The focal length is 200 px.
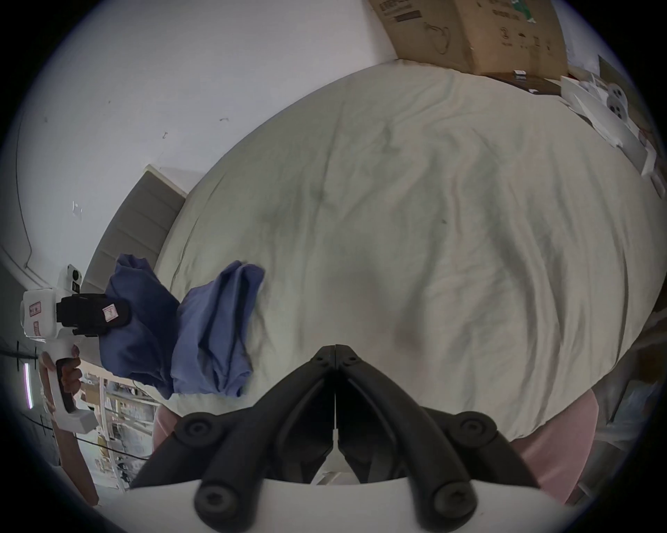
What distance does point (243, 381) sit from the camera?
0.180 metres

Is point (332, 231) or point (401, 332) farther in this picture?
point (332, 231)

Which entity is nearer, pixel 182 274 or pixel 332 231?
pixel 332 231

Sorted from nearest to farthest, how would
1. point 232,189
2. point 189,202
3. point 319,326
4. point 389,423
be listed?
point 389,423 → point 319,326 → point 232,189 → point 189,202

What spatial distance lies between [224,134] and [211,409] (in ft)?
3.961

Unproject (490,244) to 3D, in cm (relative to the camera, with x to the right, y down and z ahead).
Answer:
(12.8, -1.9, 12.8)

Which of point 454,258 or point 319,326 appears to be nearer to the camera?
point 454,258

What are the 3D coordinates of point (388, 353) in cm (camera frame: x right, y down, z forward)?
(4.1, 6.4, 13.5)

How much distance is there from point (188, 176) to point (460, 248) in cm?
146.0

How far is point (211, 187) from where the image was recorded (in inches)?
25.21

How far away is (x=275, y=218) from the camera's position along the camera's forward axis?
0.280 meters

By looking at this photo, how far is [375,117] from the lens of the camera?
11.56 inches

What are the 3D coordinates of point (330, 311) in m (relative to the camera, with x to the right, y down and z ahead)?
(-0.003, 0.040, 0.173)

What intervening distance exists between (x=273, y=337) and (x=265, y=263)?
0.100 meters

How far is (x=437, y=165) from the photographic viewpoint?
0.185m

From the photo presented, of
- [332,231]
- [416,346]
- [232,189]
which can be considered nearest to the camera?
[416,346]

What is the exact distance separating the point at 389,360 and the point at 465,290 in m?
0.077

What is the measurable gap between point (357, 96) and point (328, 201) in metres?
0.416

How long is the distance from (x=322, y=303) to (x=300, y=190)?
0.185 m

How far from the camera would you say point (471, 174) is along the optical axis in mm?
159

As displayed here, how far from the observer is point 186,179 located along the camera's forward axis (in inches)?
38.72

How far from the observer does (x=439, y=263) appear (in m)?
0.144

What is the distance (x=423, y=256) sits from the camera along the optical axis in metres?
0.153
